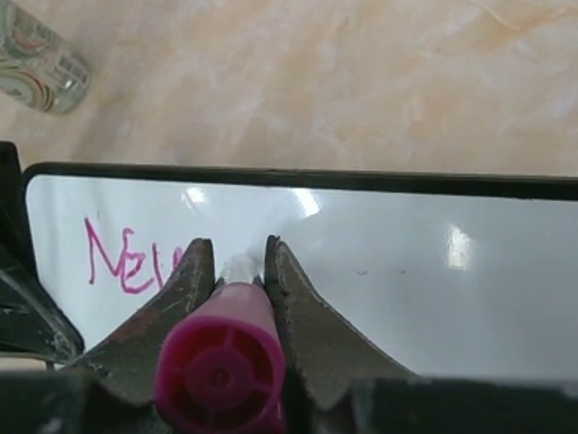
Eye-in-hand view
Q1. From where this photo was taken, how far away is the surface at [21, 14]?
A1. 46.4 centimeters.

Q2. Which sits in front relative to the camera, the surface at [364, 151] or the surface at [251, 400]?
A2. The surface at [251, 400].

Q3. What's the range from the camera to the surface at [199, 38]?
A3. 47.6 centimeters.

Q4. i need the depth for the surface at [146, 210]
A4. 24.6 centimeters.

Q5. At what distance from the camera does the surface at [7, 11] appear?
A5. 45.1 centimeters.

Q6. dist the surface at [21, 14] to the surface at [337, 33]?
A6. 25.4 centimeters.

